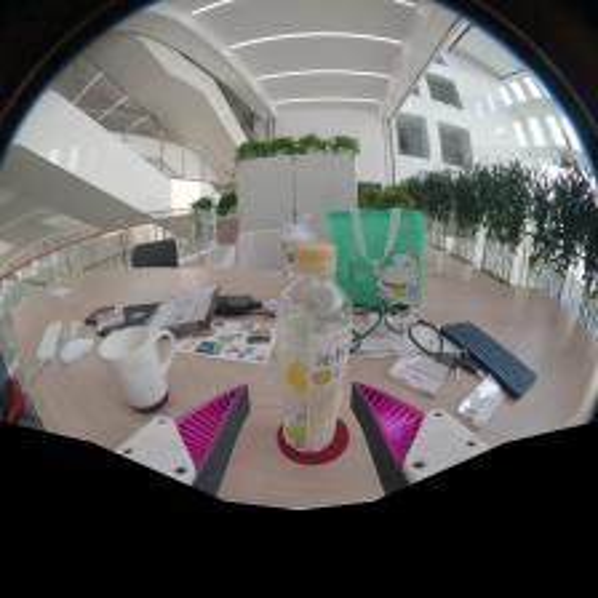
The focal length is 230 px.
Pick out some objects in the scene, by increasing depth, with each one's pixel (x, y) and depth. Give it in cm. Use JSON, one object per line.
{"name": "clear plastic bottle", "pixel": [313, 313], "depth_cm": 16.2}
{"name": "white mug", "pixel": [129, 356], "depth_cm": 22.5}
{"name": "red round coaster", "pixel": [340, 436], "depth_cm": 24.9}
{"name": "colorful sticker sheet", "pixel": [228, 340], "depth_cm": 47.0}
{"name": "green tote bag", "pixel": [380, 254], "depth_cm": 55.2}
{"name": "clear plastic bottle", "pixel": [292, 236], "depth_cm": 57.5}
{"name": "black chair", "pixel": [145, 254], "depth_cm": 149.9}
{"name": "green potted plant", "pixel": [343, 145], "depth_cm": 253.2}
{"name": "green potted plant", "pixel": [308, 145], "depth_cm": 258.7}
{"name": "green potted plant", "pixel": [284, 145], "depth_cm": 262.6}
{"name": "green potted plant", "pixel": [249, 150], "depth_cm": 266.5}
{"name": "green potted plant", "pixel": [228, 206], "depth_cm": 312.2}
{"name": "green potted plant", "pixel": [201, 209], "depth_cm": 314.6}

